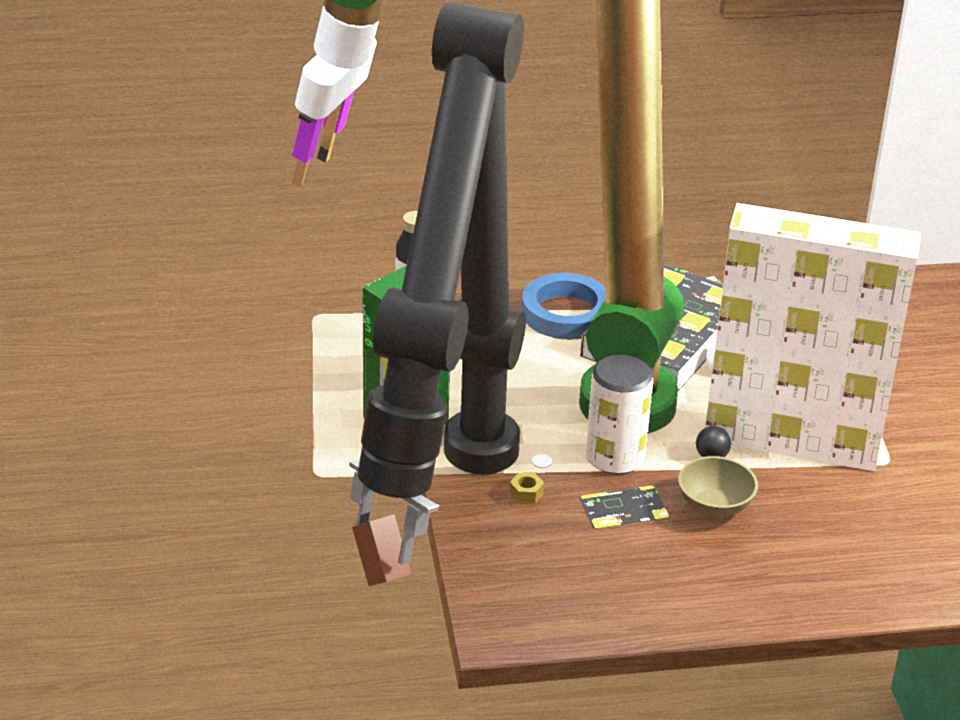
Would the block near (380, 550) be farther from the viewpoint than the bowl near (717, 486)?
=> No
How far away from the viewer does the nut near (526, 488) sit? Tell me briefly.
=> Estimated at 2.14 m.
From the camera's point of view, is the spot at (319, 175) or the spot at (734, 227) farther away? Tell me briefly.
=> Probably the spot at (319, 175).
Is the box near (809, 334) located more distant from the camera compared to the spot at (198, 631)?
=> No
